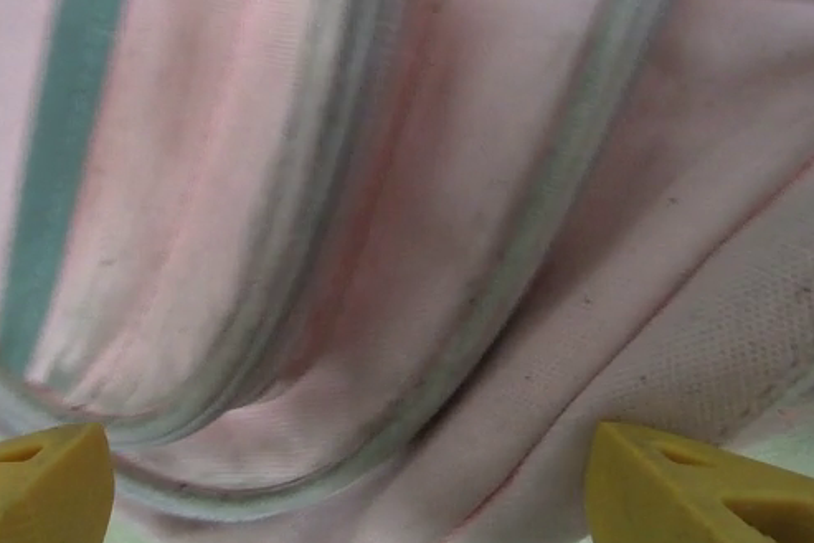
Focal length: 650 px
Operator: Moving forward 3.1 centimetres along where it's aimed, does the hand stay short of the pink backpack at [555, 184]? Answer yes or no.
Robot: no
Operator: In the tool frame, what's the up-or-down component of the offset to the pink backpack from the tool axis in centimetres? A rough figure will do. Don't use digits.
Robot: up: four centimetres
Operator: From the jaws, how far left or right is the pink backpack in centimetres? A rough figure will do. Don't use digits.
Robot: right: three centimetres
